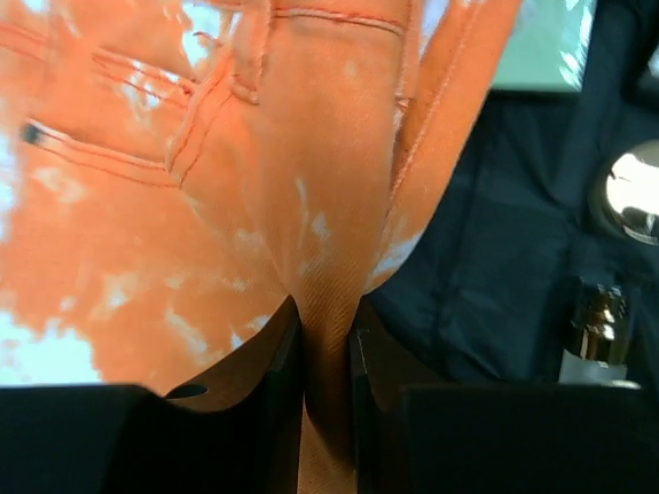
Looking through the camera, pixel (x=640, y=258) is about 289 mm away.
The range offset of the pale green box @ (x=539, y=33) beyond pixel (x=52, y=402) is 236 mm.
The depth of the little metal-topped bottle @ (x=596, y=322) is 292 mm.
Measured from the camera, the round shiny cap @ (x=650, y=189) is 273 mm away.
